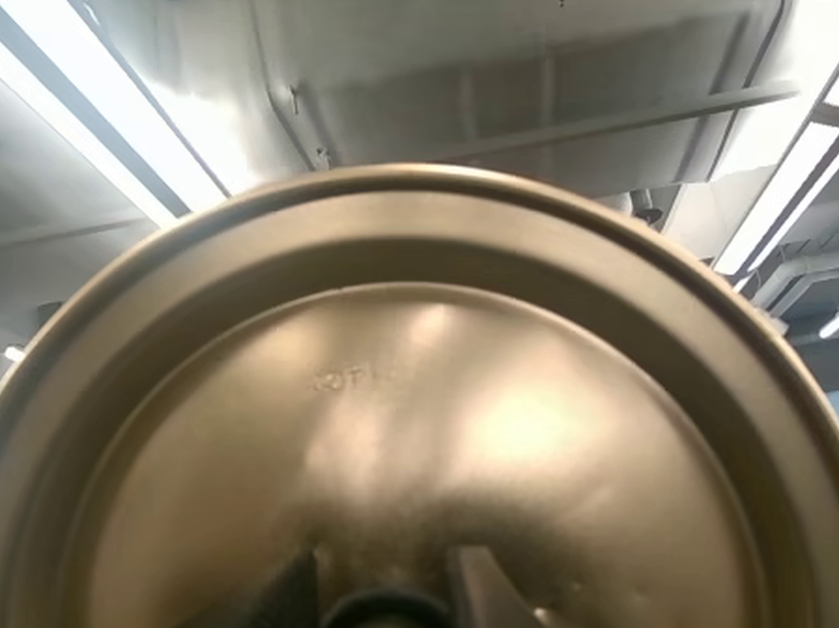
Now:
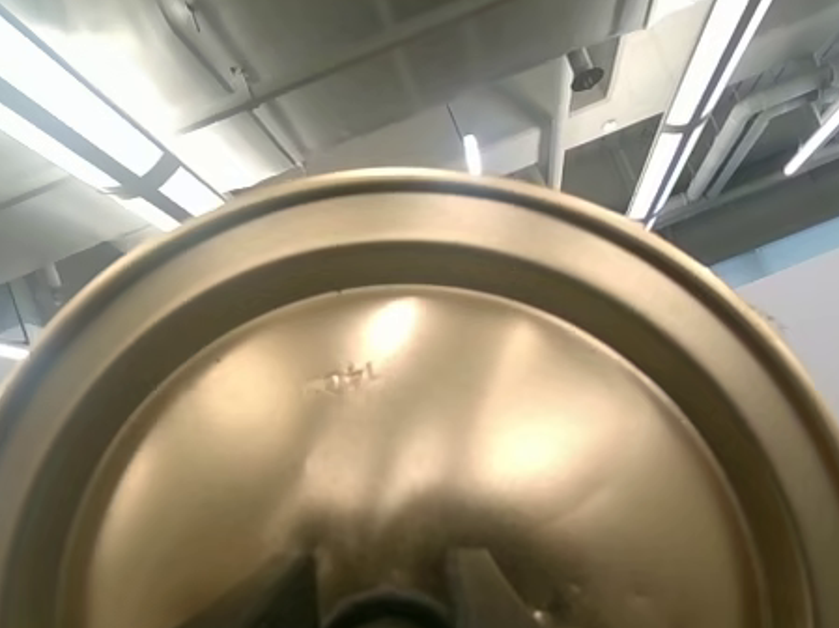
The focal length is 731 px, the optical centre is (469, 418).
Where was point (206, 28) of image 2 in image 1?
[304, 112]
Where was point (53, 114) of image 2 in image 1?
[145, 162]
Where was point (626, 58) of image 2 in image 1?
[684, 205]
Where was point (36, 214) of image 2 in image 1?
[105, 245]
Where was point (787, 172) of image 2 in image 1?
[822, 335]
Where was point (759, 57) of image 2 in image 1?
[809, 225]
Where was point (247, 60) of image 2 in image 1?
[334, 145]
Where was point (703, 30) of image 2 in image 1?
[762, 193]
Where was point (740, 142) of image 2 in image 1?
[781, 300]
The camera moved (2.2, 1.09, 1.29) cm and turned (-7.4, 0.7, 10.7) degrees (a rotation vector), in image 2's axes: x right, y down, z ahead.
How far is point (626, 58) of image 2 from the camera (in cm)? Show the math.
In image 1: (684, 205)
Lens distortion: small
Without the rotation = (684, 205) rotated by (7.4, -0.7, -10.7) degrees = (631, 61)
Parallax in x = 631 − 626 = 5 px, too small to triangulate
Depth ≈ 386.9 cm
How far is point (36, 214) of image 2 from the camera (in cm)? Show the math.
In image 1: (105, 245)
Lens distortion: small
Without the rotation = (105, 245) rotated by (7.4, -0.7, -10.7) degrees = (45, 216)
Parallax in x = 45 − 36 = 9 px, too small to triangulate
Depth ≈ 250.6 cm
